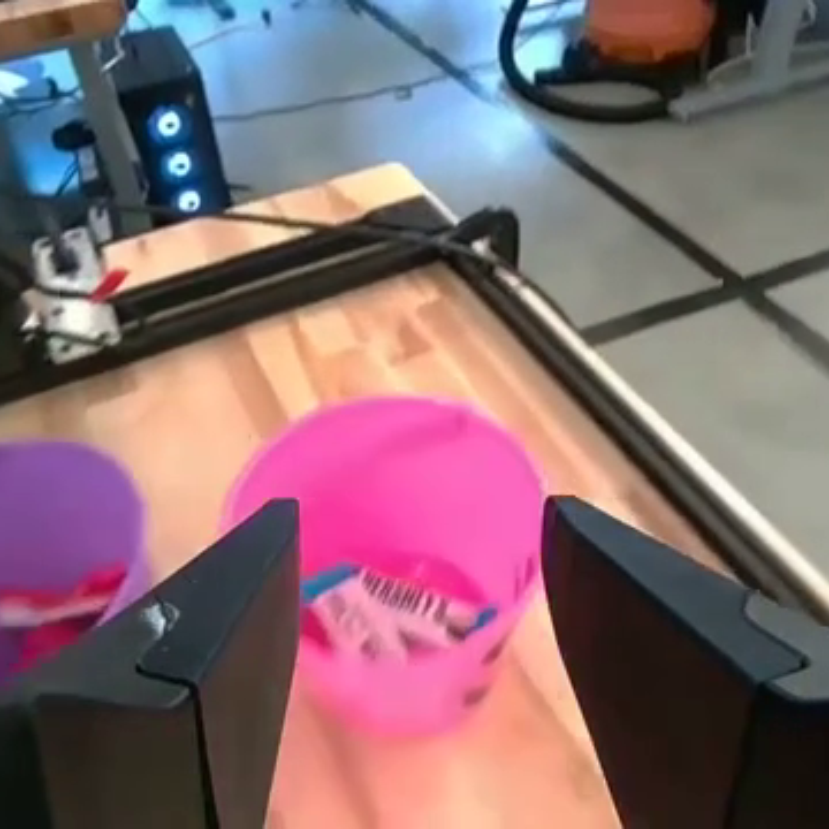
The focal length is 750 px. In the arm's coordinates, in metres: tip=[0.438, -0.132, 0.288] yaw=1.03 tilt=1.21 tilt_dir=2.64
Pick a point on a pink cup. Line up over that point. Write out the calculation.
Pink cup: pixel (385, 553)
Spot straight below the gripper: below the picture
Error right in the picture ≈ -0.030 m
Error up in the picture ≈ 0.203 m
Picture right, in the arm's axes = (cos(yaw), sin(yaw)) = (cos(1.03), sin(1.03)) = (0.515, 0.857)
Picture up, in the arm's axes = (-sin(yaw), cos(yaw)) = (-0.857, 0.515)
Move = error right · picture right + error up · picture up = -0.030 · (0.515, 0.857) + 0.203 · (-0.857, 0.515) = (-0.189, 0.079) m
Target = tip + move = (0.438, -0.132) + (-0.189, 0.079) = (0.249, -0.053) m
Distance to move = √((-0.189)² + 0.079²) = 0.205 m
Lined up before the move (within 0.02 m)? 0.205 ≥ 0.02, so no
